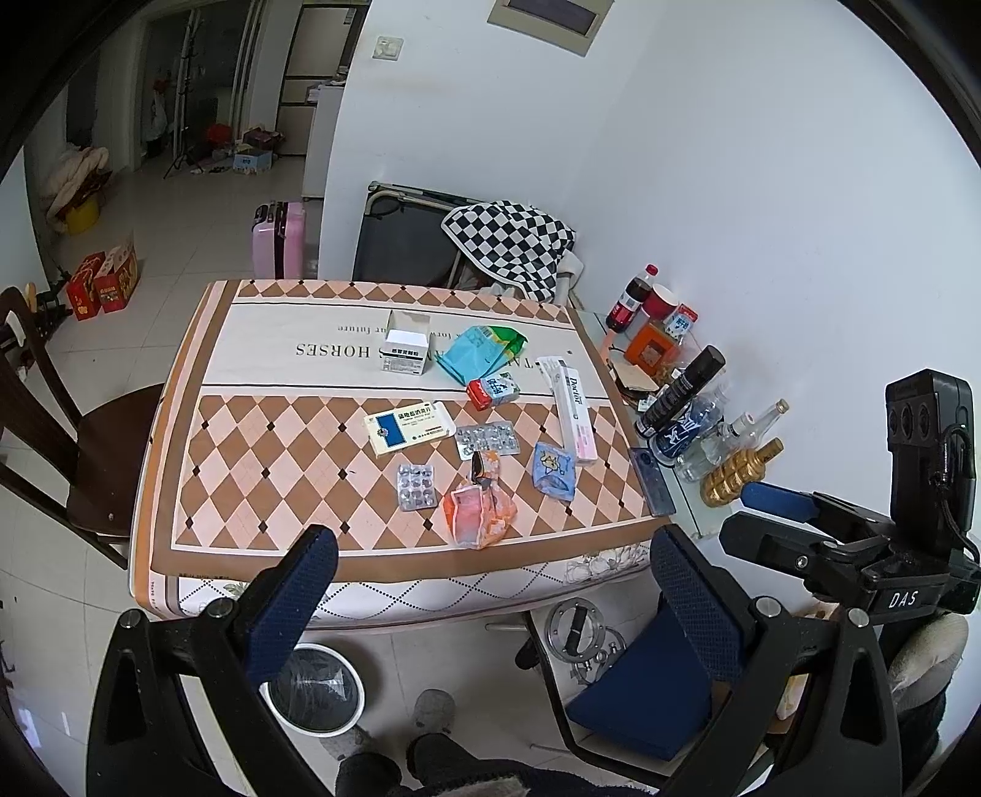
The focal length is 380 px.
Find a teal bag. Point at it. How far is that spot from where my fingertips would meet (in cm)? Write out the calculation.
Where the fingertips would meet: at (492, 514), depth ~ 13.1 cm
Teal bag: at (482, 356), depth ~ 71.9 cm
Ahead = object depth - fingertip depth = 71.9 - 13.1 = 58.8 cm
Right of the fingertips ~ -2.0 cm
Down from the fingertips ~ -15.0 cm
Distance = sqrt(ahead**2 + right**2 + down**2) = sqrt(58.8**2 + (-2.0)**2 + (-15.0)**2) = 60.7 cm
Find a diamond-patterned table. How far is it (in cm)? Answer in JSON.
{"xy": [258, 466], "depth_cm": 47.5}
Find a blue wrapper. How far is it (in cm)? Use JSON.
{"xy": [553, 469], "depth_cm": 61.5}
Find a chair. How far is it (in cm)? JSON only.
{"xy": [404, 243], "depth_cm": 130.6}
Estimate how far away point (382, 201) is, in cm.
118.6
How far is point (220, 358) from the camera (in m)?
0.547
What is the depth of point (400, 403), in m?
0.629
